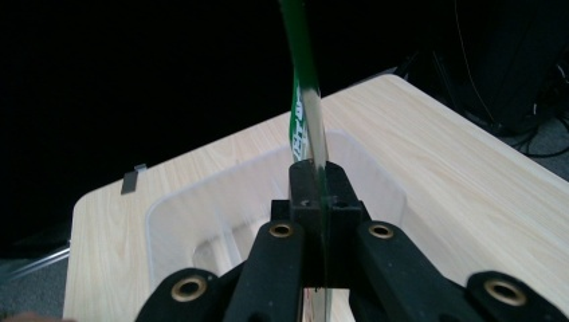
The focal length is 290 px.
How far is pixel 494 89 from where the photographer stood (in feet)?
3.884

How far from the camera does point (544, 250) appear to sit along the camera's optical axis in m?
0.303

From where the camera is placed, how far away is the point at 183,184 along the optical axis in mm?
444

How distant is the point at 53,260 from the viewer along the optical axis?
1149 millimetres

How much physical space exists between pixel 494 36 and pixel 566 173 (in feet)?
2.036

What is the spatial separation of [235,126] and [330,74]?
0.463m

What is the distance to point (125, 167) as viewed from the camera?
983 millimetres

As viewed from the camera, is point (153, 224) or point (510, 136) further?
point (510, 136)

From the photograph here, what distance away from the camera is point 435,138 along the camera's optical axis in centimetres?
43.6

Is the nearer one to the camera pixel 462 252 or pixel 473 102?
pixel 462 252

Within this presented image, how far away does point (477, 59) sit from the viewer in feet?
3.891

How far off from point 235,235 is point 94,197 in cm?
25.0

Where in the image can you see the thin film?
(309, 126)

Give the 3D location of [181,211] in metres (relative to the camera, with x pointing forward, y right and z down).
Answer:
(0.326, -0.114, 0.057)

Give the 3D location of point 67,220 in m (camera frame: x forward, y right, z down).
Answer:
(1.130, -0.845, 0.234)

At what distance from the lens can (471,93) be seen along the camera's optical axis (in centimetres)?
126.7

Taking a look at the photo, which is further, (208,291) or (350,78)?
(350,78)

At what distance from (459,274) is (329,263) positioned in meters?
0.292
